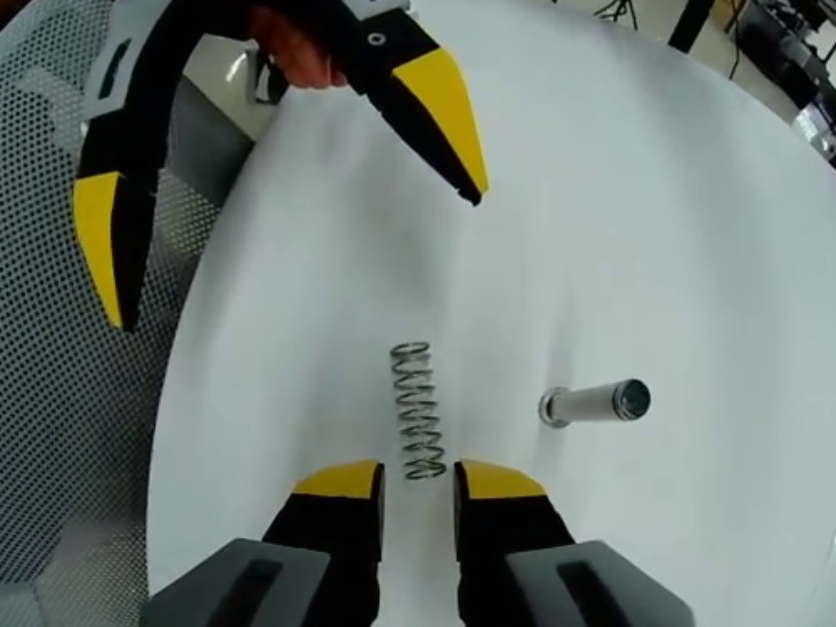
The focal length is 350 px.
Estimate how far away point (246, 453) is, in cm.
12.9
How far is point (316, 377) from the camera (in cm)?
13.9
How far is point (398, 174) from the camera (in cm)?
16.9
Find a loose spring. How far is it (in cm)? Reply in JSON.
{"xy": [418, 407], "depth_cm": 13.3}
